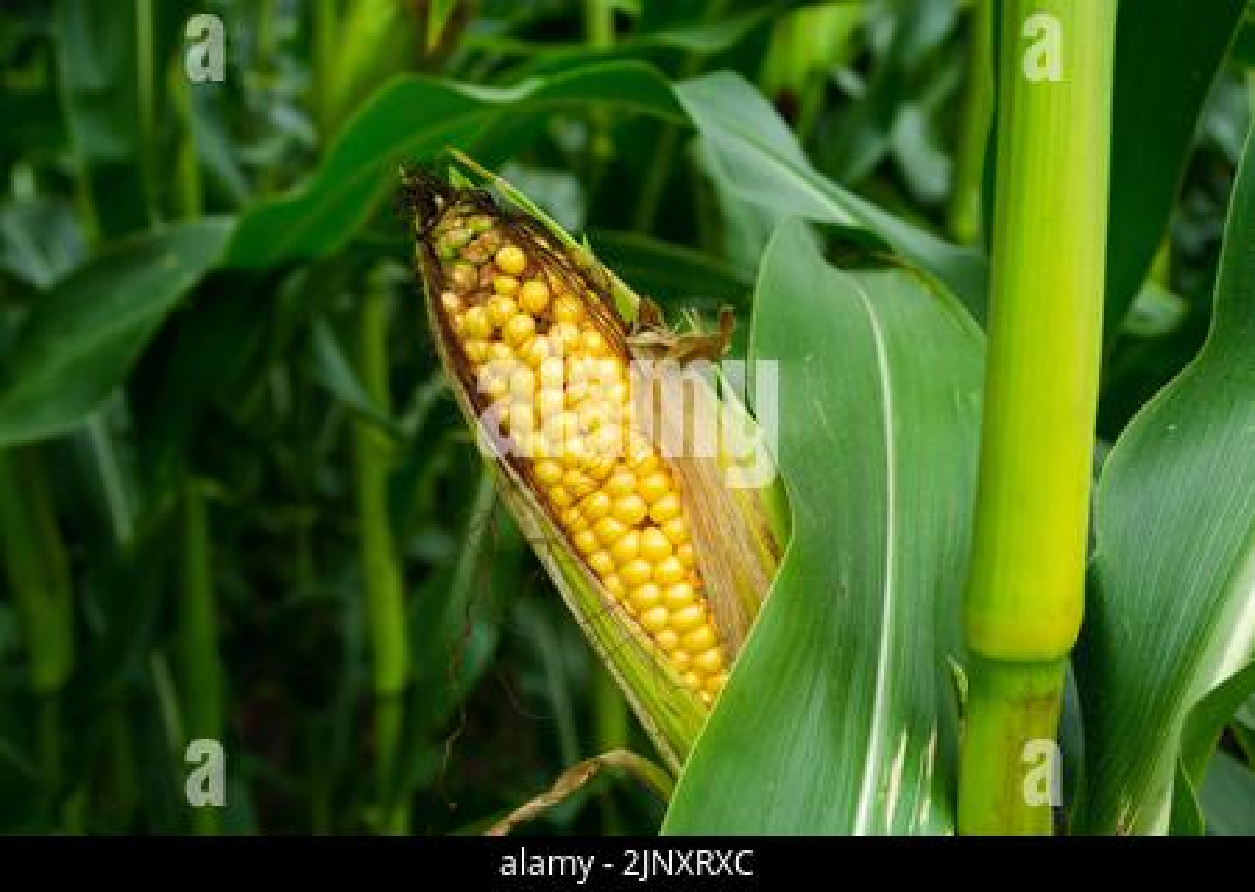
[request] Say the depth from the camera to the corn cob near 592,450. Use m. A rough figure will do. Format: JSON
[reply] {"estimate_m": 0.62}
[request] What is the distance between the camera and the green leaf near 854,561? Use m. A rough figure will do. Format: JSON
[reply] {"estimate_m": 0.65}
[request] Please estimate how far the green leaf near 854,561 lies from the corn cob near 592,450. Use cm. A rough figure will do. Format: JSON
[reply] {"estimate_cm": 9}
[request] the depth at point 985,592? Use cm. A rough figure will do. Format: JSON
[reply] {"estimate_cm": 58}
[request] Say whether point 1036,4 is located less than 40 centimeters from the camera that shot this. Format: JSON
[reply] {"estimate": false}
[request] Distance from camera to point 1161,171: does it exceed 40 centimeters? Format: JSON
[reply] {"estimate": true}
